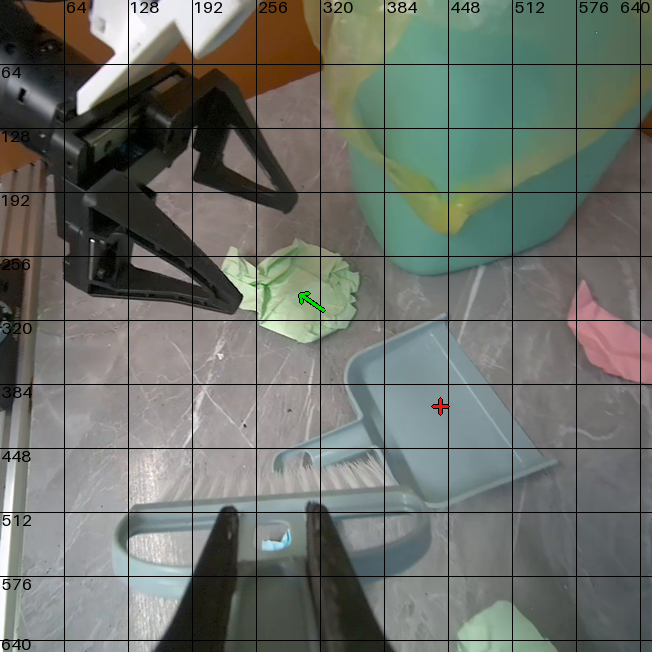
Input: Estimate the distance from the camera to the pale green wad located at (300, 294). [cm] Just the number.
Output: 35.8
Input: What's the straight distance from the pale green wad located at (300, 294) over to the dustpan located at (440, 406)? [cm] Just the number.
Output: 15.3
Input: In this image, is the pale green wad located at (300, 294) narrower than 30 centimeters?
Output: Yes
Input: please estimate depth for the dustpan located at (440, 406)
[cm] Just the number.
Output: 29.8
